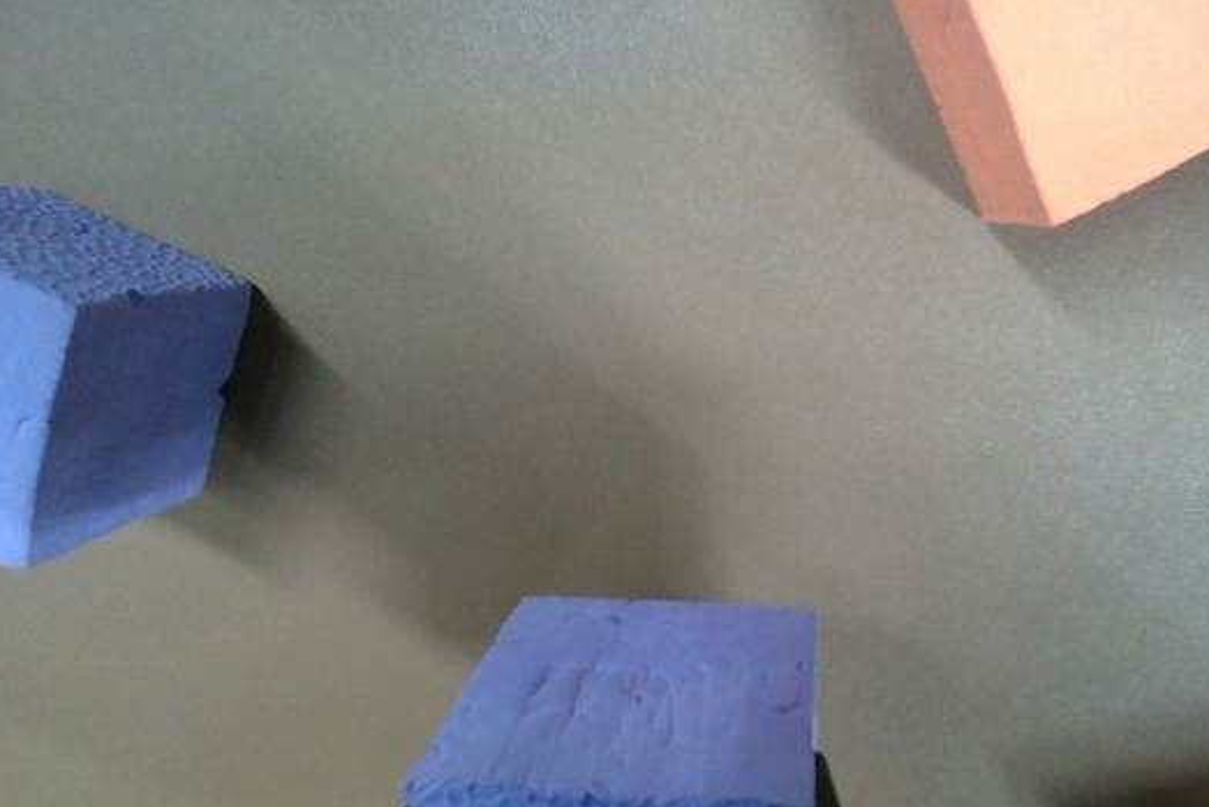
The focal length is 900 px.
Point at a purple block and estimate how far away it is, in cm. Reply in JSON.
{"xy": [91, 336], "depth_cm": 17.0}
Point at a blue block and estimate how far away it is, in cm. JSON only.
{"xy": [616, 778], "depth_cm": 12.7}
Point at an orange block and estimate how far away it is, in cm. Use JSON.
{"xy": [1092, 54], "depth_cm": 13.1}
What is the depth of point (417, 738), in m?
0.252
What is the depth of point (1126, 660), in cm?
21.9
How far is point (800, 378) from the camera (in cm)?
20.8
